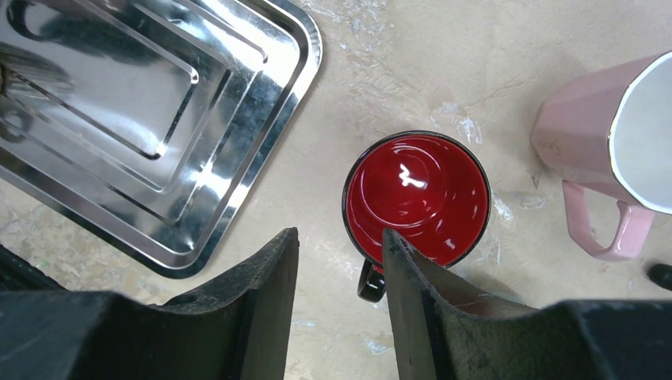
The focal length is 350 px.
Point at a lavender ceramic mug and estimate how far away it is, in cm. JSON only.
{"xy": [603, 128], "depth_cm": 16.9}
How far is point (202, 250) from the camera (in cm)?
30.8
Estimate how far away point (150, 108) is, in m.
0.292
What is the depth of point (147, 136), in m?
0.296
